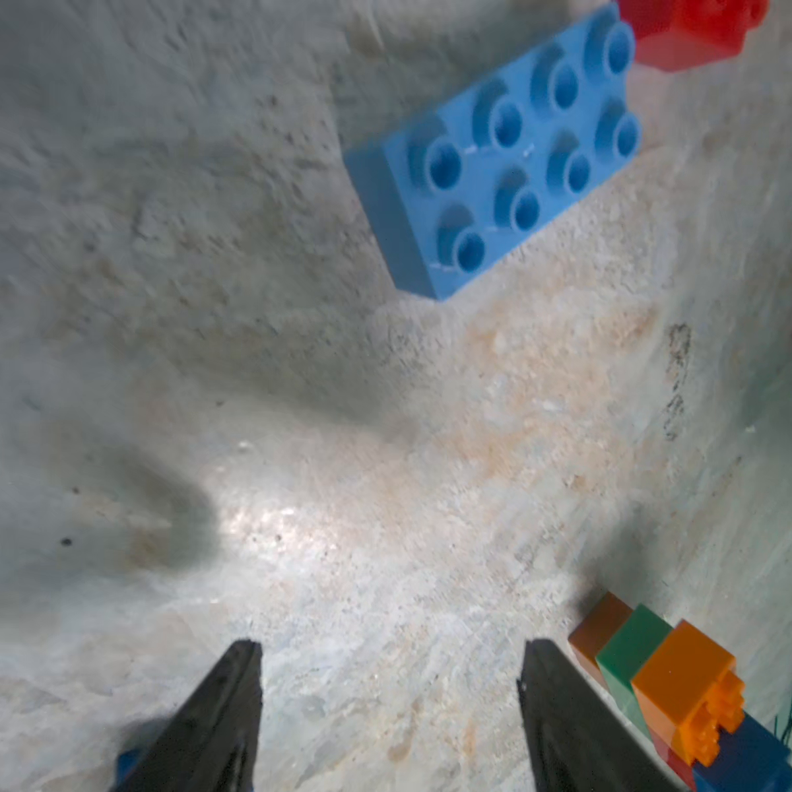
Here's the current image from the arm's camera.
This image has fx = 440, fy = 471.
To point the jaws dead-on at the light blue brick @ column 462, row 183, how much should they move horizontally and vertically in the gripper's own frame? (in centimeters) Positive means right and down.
[1.4, -8.5]

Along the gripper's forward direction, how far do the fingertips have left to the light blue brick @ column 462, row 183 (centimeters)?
3.6

